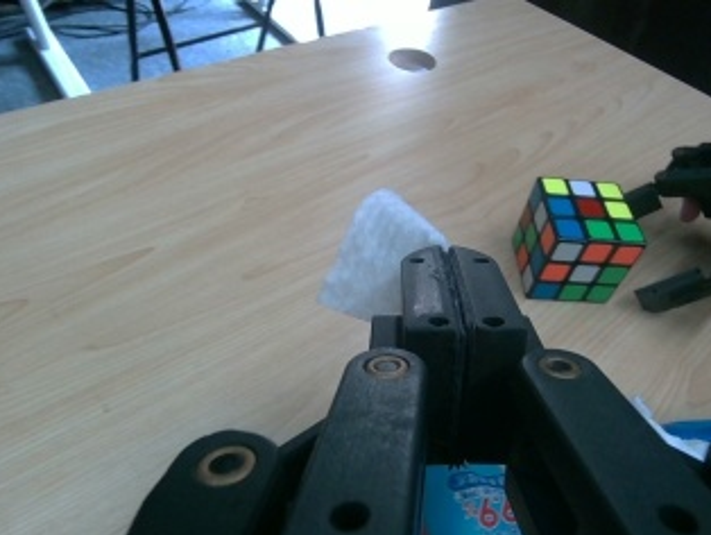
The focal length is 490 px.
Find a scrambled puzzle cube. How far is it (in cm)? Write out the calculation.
Location: (580, 239)
Endpoints: (515, 235), (644, 245)
Span in pixels = √((644 - 515)² + (245 - 235)²) = 129 px
True span ≈ 8.0 cm
Distance = focal length × true span / span in pixels = 490 × 8.0 / 129 = 30.4 cm
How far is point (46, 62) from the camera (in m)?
1.429
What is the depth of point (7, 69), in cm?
142.9
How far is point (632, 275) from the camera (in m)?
0.342
